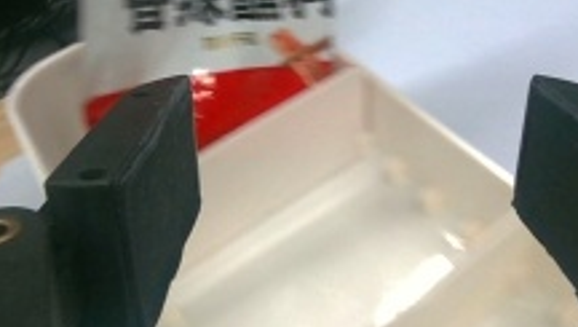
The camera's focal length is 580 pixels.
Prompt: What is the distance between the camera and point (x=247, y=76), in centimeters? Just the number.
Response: 25.6

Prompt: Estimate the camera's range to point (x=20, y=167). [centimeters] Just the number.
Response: 35.5

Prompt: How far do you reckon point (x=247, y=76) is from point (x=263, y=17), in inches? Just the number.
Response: 1.1

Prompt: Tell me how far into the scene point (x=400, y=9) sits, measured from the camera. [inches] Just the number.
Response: 15.3

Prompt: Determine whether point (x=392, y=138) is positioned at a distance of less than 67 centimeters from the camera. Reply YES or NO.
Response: YES

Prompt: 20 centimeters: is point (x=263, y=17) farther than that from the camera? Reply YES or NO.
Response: YES

